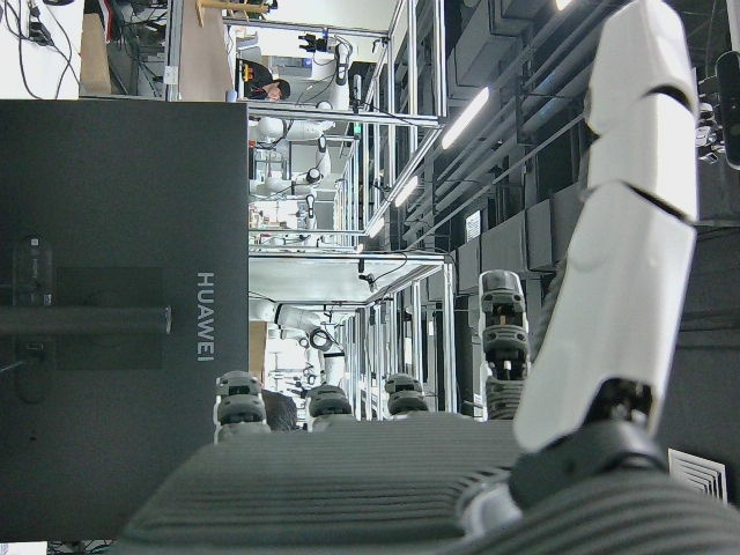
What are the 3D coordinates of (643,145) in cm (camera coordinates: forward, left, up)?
(8.1, -4.1, 2.1)

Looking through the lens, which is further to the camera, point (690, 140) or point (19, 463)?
point (19, 463)

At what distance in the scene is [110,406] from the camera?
25.43 inches

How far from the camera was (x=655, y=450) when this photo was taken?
7.0 centimetres

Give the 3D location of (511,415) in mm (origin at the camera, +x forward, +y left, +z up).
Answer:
(145, -38, -36)

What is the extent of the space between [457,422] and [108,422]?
0.65 meters

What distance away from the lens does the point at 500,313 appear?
0.20m

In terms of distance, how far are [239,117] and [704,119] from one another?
0.54m

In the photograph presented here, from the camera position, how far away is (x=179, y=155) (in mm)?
658

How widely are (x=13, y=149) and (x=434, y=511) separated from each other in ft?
2.42

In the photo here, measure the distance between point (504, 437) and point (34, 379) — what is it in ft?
2.27

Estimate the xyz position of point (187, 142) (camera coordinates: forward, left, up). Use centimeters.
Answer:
(66.0, 22.6, 17.0)

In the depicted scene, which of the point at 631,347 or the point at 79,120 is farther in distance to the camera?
the point at 79,120

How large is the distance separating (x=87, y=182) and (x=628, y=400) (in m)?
0.70

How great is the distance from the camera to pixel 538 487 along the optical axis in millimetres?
70

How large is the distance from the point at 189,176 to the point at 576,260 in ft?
2.10

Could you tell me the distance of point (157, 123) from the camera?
658 millimetres

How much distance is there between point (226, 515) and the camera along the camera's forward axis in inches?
2.94

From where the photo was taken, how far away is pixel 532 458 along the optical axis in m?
0.07

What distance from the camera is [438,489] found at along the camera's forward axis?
7.9 cm

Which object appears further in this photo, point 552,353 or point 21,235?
point 21,235
